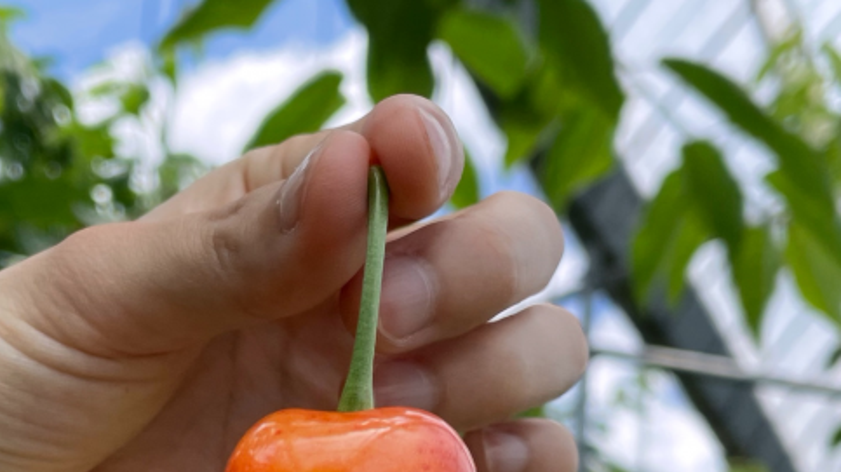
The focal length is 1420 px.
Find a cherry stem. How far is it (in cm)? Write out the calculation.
Pixel: (368, 300)
Endpoints: (357, 410), (382, 169)
Apparent size = sqrt((382 - 357)^2 + (410 - 169)^2) = 242 px
Real size ≈ 3.0 cm
Distance from the camera = focal length * real size / apparent size = 1420 * 3.0 / 242 = 17.6 cm
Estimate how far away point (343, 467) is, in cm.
16.1
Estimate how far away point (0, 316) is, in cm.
22.5
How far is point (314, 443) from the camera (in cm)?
16.3
